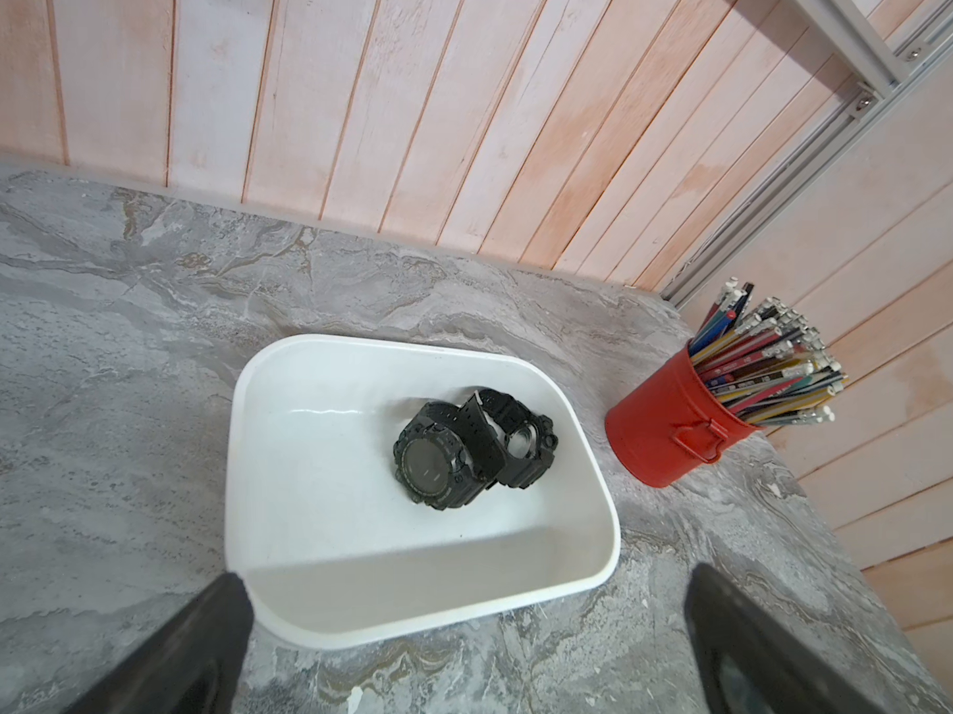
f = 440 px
Q1. The shallow white plastic storage box @ x=357, y=567, left of the hand or right of it?
A1. Left.

Q2. How far must I push the gripper forward so the fingertips line up with the shallow white plastic storage box @ x=357, y=567, in cm?
A2. 12 cm.

